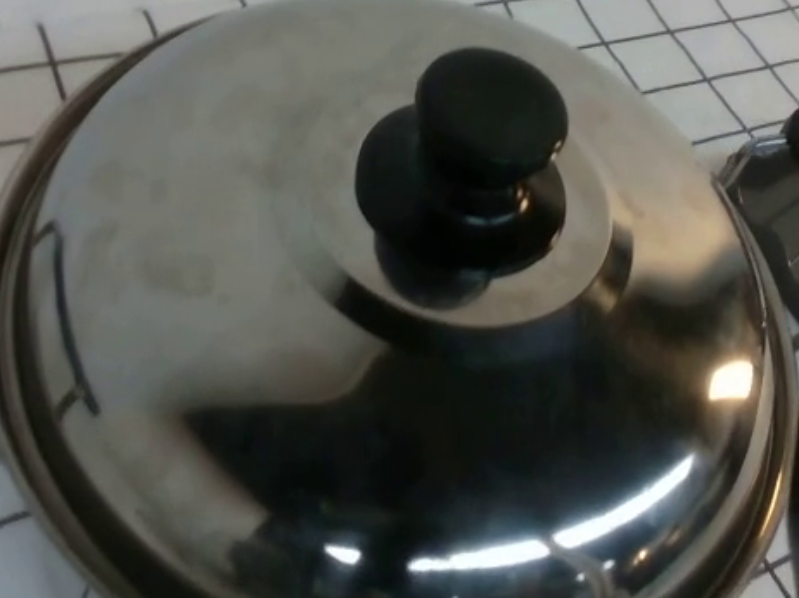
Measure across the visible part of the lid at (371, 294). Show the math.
True span ~ 20.6 cm
Endpoints: (25, 294), (761, 294)
Apparent span = 761 - 25 = 736 px
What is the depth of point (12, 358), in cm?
27.1
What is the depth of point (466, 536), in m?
0.236
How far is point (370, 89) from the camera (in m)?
0.305
